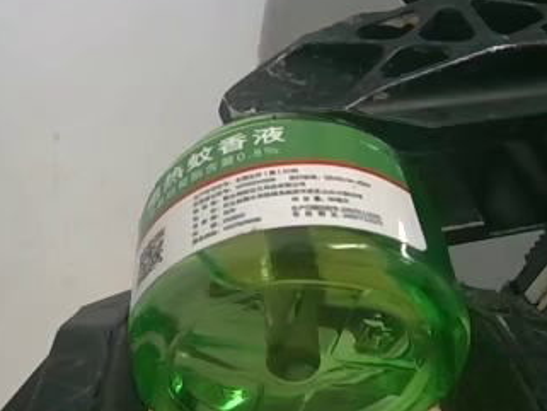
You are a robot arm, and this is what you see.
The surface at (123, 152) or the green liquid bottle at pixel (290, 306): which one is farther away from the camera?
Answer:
the surface at (123, 152)
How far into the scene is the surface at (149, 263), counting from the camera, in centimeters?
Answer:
7.8 cm
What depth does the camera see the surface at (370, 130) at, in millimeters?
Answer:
91 mm
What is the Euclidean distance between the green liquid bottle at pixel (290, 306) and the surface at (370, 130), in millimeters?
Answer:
29 mm
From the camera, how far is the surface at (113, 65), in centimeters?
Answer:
39.7 cm
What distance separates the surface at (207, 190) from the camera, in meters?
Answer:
0.078 m
